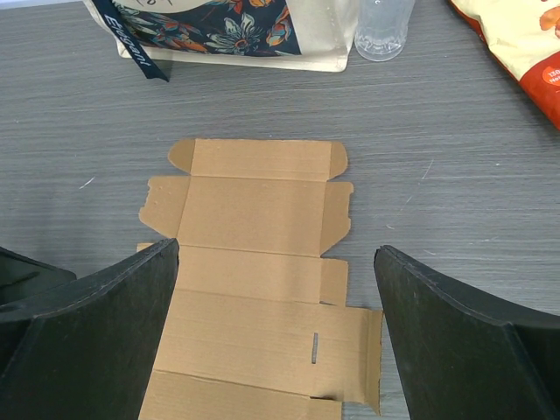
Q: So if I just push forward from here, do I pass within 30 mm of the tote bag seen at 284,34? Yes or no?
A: No.
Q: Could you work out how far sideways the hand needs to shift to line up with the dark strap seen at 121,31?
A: 185 mm to the left.
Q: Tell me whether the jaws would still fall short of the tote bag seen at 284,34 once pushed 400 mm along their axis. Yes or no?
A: No.
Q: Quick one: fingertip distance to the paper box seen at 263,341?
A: 244 mm.
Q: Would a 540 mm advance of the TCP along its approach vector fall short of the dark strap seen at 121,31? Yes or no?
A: No.
